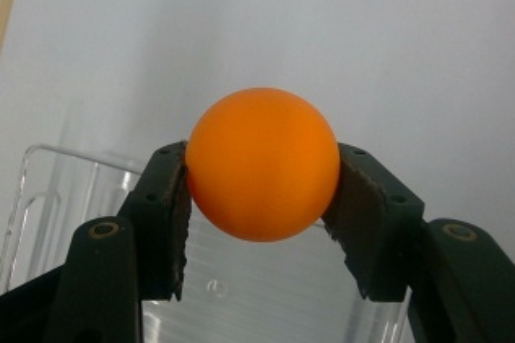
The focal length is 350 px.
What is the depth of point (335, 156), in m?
0.080
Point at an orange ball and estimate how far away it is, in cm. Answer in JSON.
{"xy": [262, 158], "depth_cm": 7.2}
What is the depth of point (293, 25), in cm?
26.6
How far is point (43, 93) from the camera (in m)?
0.317
